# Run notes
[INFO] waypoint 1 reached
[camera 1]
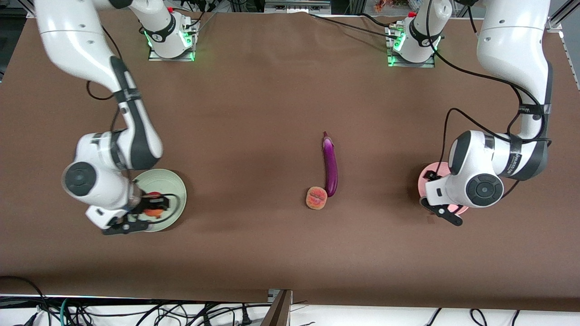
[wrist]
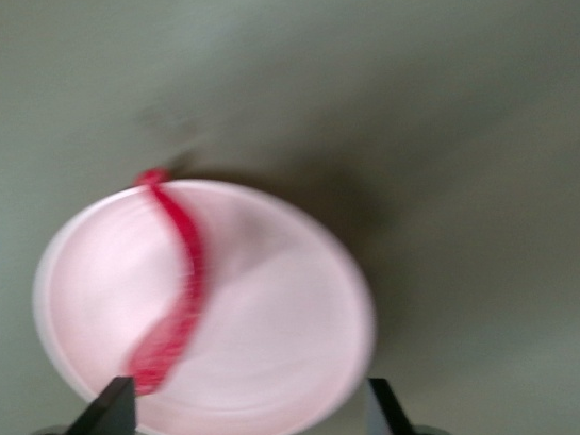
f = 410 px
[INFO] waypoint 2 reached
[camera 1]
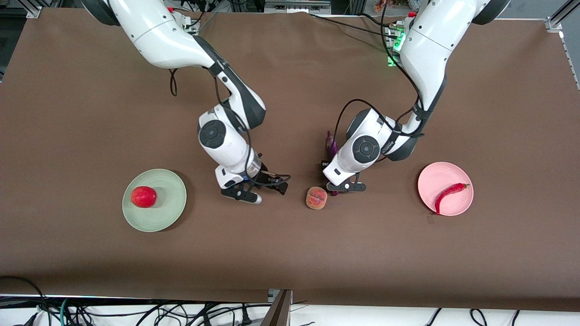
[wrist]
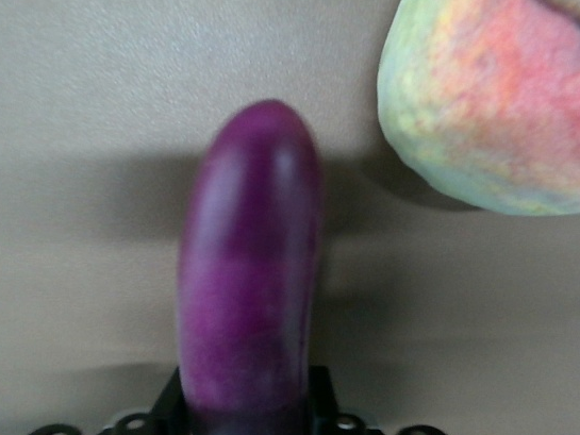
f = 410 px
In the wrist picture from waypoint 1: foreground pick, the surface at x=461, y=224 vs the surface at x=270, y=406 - The surface at x=461, y=224
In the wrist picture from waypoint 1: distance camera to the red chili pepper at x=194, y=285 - 26.3 cm
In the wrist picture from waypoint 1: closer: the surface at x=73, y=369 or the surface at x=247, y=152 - The surface at x=247, y=152
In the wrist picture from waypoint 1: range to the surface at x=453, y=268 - 26.3 cm
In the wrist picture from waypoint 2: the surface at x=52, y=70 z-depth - 12.6 cm
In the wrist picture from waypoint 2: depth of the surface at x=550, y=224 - 15.7 cm
